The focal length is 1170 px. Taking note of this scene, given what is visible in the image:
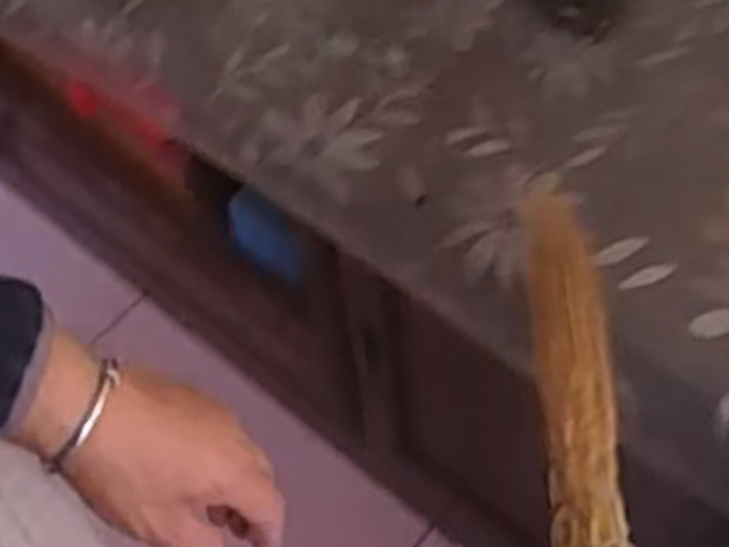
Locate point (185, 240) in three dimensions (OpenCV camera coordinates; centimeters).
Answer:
(-19.6, -3.9, 131.7)

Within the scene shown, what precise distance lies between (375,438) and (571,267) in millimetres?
694

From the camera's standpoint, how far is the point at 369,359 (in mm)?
1262

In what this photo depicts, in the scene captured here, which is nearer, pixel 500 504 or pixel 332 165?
pixel 332 165

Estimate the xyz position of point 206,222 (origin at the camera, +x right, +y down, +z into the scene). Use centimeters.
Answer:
(-16.8, -5.6, 127.9)

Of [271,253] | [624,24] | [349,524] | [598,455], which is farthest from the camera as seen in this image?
[349,524]

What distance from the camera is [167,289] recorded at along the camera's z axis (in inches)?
56.31

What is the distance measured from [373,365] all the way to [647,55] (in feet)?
1.700

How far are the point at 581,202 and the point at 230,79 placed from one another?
0.283 meters

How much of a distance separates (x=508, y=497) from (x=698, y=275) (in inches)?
21.39

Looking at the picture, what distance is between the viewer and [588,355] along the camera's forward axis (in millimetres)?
629

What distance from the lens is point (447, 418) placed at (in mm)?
1229

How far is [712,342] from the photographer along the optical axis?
0.730 meters

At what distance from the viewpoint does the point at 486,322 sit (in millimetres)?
804

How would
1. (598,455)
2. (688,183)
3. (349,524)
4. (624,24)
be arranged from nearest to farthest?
1. (598,455)
2. (688,183)
3. (624,24)
4. (349,524)

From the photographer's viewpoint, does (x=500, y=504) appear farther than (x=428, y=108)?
Yes

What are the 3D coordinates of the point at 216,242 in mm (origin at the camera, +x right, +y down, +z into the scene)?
(-158, -35, 1288)

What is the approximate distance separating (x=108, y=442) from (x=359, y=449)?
89.8 cm

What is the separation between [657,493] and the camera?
1017 millimetres

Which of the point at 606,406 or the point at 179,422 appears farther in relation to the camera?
the point at 606,406

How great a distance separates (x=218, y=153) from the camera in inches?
35.61

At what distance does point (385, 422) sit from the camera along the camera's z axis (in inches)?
51.73

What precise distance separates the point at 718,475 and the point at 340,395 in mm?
663
